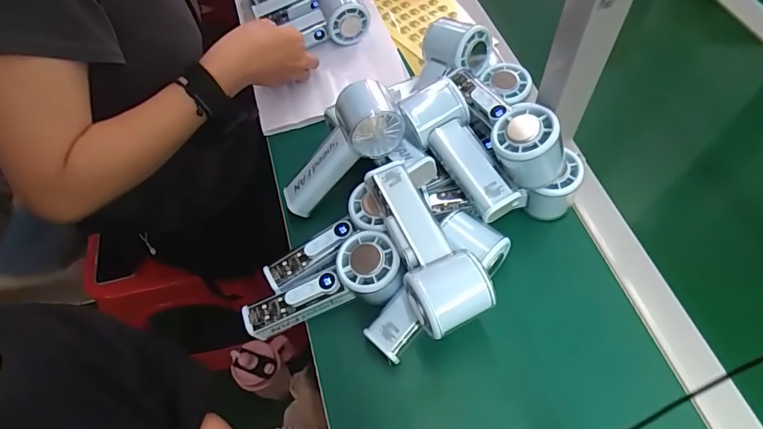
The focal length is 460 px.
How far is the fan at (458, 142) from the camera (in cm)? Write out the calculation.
Edges: (419, 90), (500, 217)
Real size ≈ 14.7 cm
Size in the image = √((500 − 419)² + (217 − 90)²) = 151 px
Depth = focal length × real size ÷ size in the image = 460 × 14.7 ÷ 151 = 44.8 cm
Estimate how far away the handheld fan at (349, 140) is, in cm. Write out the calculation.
Edges: (283, 192), (396, 104)
Real size ≈ 14.4 cm
Size in the image = √((396 − 283)² + (192 − 104)²) = 143 px
Depth = focal length × real size ÷ size in the image = 460 × 14.4 ÷ 143 = 46.3 cm
